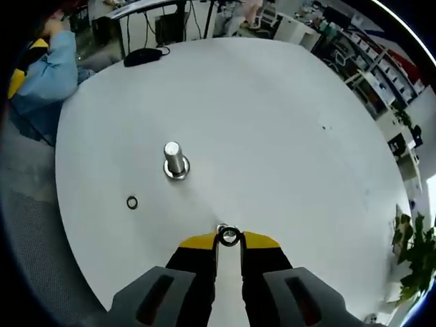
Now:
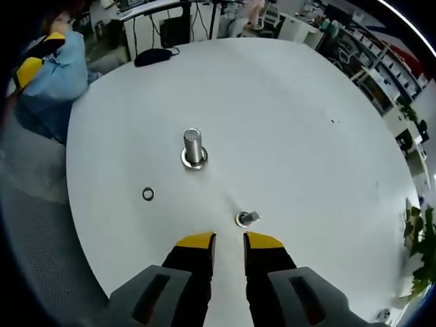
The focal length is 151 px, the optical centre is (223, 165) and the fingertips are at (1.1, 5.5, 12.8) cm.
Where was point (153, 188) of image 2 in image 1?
[137, 197]
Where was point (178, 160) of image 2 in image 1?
[160, 170]
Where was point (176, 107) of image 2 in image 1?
[162, 112]
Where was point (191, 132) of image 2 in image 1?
[171, 145]
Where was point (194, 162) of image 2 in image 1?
[176, 172]
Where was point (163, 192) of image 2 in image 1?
[146, 201]
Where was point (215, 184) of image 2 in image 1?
[197, 194]
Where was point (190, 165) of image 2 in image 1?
[172, 175]
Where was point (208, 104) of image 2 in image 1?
[195, 109]
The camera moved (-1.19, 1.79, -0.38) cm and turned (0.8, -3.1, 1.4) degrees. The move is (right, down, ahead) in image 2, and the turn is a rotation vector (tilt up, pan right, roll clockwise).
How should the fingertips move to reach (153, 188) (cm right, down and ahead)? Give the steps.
Same point in image 1: (137, 197)
Lens distortion: too large to triangulate
Depth by eye: about 19.2 cm
Right of the camera: about -9.8 cm
Down from the camera: about 3.1 cm
From the fingertips = (right, down, depth) - fingertips = (-9.8, 3.1, 19.2) - (1.1, 5.5, 12.8) = (-10.9, -2.4, 6.4) cm
Between the fingers? no
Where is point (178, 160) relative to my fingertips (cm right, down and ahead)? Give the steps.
Same point in image 1: (160, 170)
Lens distortion: small
With the camera's turn undone = (160, 170) rotated by (-0.8, 3.1, -1.4) degrees = (170, 173)
Shift in y = 173 - 160 = 13 px
Pixels from centre = 173 - 165 = 8 px
Depth = (focal length * move down - pixels from centre * move ahead) / shift = (151 * 1.79 - 8 * (-0.38)) / 13 = (270.29 - (-3.04)) / 13 = 273.33 / 13 = 21.0 cm
Right of the camera: about -6.5 cm
Down from the camera: about -0.7 cm
From the fingertips = (right, down, depth) - fingertips = (-6.5, -0.7, 21.0) - (1.1, 5.5, 12.8) = (-7.6, -6.2, 8.2) cm
Between the fingers? no
